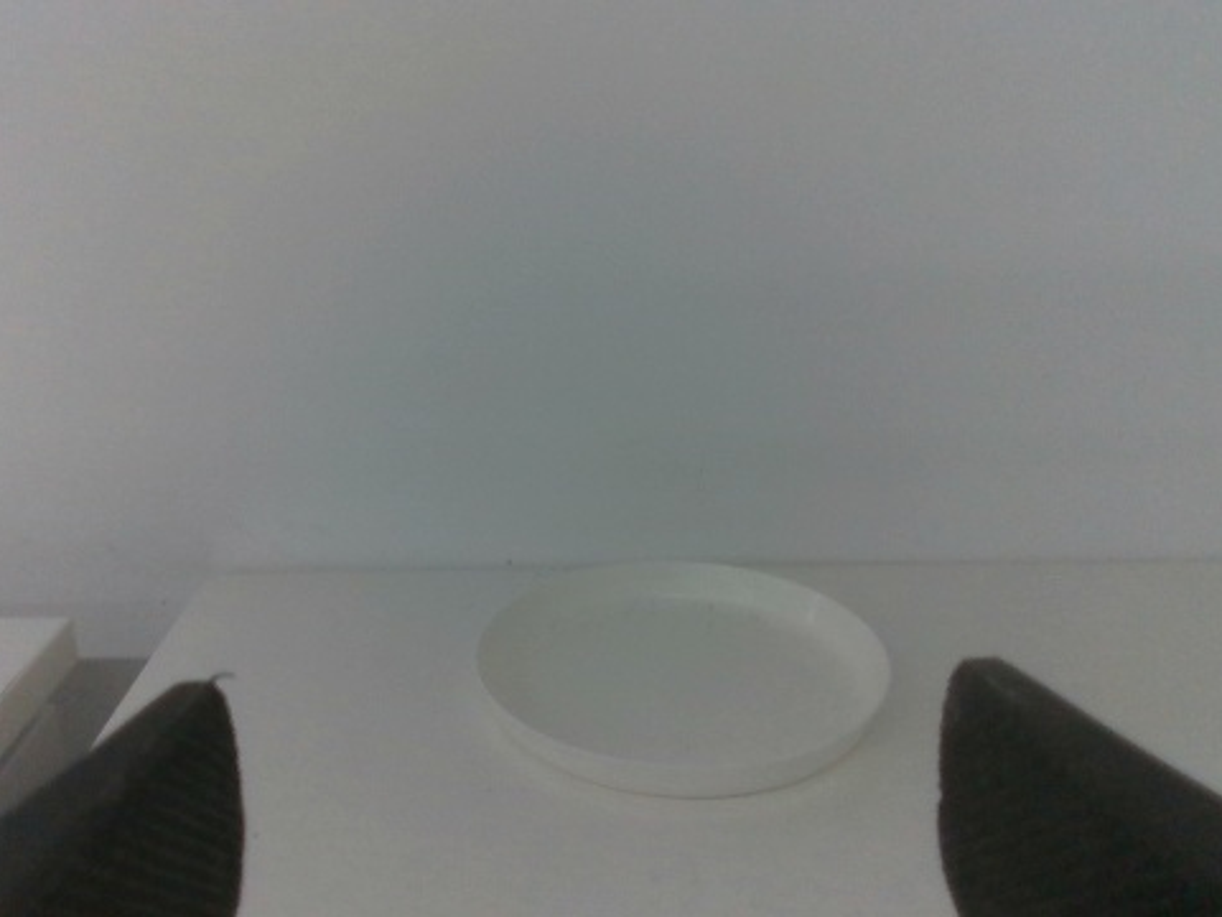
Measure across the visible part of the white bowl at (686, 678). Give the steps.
Actual size ≈ 18.0 cm
Edges: (482, 680), (887, 680)
Size in the image = 887 - 482 = 405 px
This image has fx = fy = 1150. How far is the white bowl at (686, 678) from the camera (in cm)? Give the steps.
Depth = focal length · actual size / size in the image = 1150 · 18.0 / 405 = 51.1 cm
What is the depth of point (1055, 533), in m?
0.652
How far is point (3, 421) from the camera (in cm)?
63.6
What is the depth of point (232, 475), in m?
0.645
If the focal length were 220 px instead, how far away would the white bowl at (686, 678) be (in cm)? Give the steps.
Depth = focal length · actual size / size in the image = 220 · 18.0 / 405 = 9.8 cm
